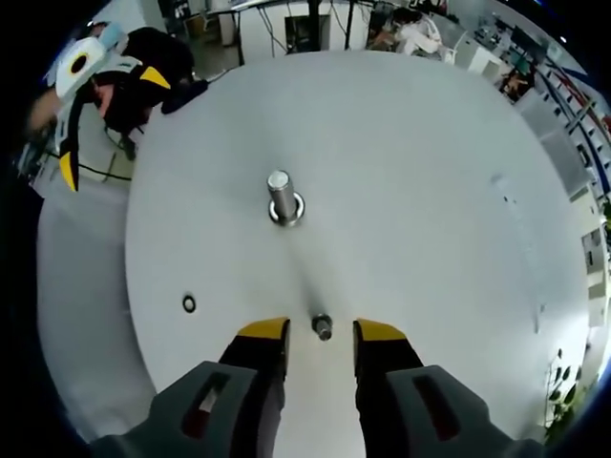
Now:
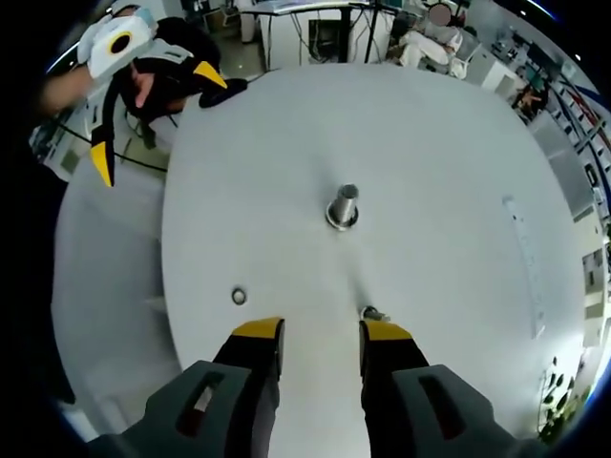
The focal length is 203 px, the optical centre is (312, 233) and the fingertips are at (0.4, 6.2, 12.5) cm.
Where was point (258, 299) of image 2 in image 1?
[207, 306]
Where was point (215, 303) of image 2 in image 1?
[170, 312]
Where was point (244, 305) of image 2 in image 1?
[194, 313]
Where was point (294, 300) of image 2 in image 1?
[244, 305]
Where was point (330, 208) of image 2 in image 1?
[274, 203]
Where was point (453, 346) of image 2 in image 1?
[446, 344]
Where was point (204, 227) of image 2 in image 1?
[159, 233]
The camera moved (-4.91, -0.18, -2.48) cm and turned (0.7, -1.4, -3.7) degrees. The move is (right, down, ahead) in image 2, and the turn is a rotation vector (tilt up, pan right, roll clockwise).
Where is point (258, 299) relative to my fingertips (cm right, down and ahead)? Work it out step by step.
In image 1: (207, 306)
Lens distortion: too large to triangulate
Depth by eye ~ 20.2 cm
Right of the camera ~ -5.7 cm
Down from the camera ~ 7.0 cm
Offset = (right, down, depth) - fingertips = (-5.7, 7.0, 20.2) - (0.4, 6.2, 12.5) = (-6.1, 0.8, 7.7) cm
Is that point where the fingertips would close? no
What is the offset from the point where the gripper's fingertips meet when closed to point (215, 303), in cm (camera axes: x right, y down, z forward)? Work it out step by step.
In image 1: (170, 312)
Lens distortion: too large to triangulate
Depth by eye ~ 19.9 cm
Right of the camera ~ -10.9 cm
Down from the camera ~ 7.9 cm
Offset = (right, down, depth) - fingertips = (-10.9, 7.9, 19.9) - (0.4, 6.2, 12.5) = (-11.3, 1.7, 7.4) cm
Is that point where the fingertips would close? no
